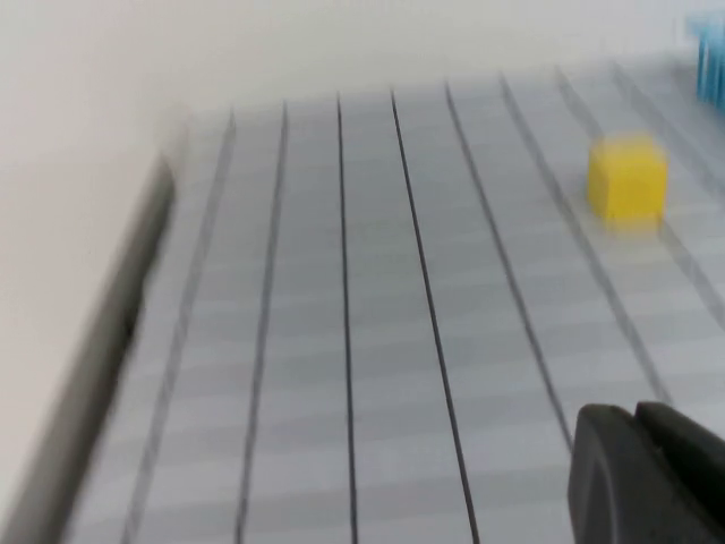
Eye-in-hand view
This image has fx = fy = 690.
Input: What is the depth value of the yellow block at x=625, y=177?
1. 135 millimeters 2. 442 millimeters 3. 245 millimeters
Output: 2
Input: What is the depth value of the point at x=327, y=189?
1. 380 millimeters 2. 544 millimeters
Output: 2
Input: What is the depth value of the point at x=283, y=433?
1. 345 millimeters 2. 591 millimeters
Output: 1
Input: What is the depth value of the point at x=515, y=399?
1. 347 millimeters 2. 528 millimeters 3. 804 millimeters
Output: 1
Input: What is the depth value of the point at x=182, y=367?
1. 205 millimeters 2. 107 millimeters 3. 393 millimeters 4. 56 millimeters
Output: 3
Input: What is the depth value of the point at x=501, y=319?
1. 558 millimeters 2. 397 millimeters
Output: 2
